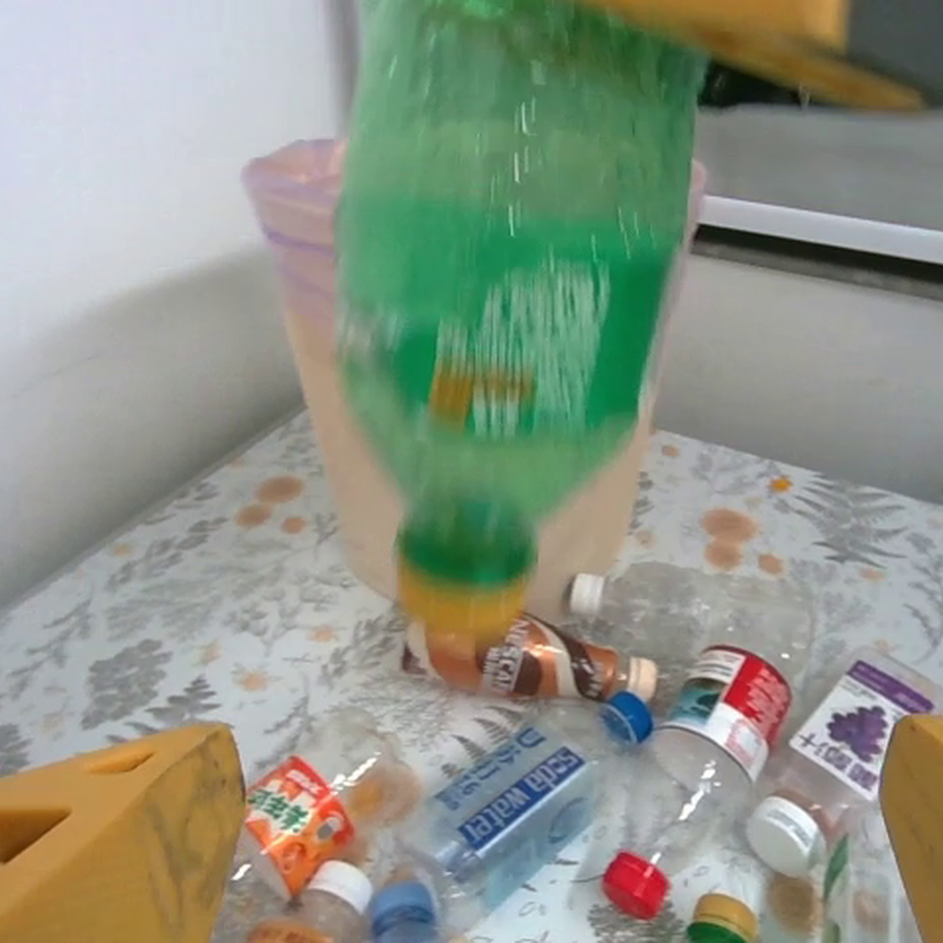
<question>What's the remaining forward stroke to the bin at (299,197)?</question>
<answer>14.2 in.</answer>
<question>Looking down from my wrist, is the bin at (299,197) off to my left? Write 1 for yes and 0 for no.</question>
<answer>1</answer>
